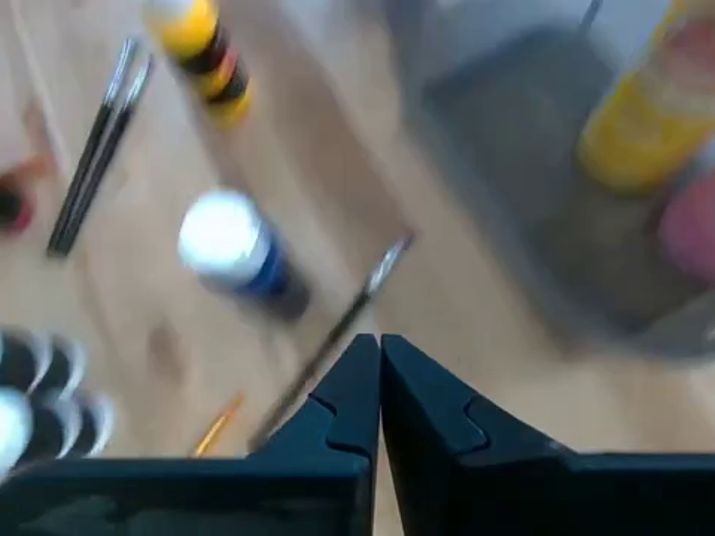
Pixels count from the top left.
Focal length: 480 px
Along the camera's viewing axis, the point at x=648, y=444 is 22.5 cm out.
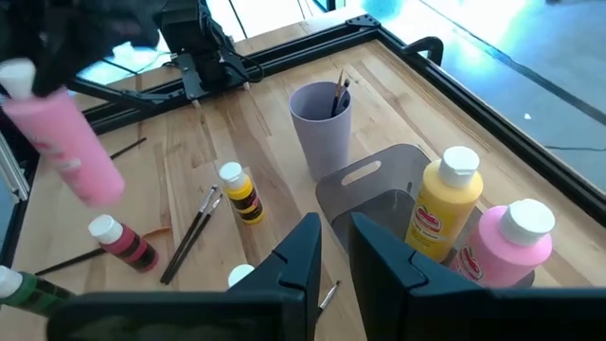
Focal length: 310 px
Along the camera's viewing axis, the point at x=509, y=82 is 179.5 cm out.
